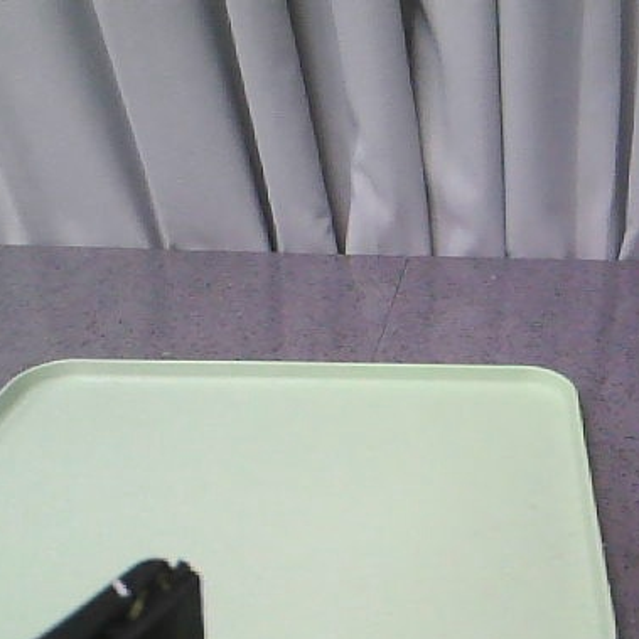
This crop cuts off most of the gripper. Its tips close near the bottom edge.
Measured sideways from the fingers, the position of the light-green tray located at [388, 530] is 0.03m to the left.
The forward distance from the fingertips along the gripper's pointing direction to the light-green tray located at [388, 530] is 0.29m.
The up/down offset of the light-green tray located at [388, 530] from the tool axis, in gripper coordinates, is 0.16m down.
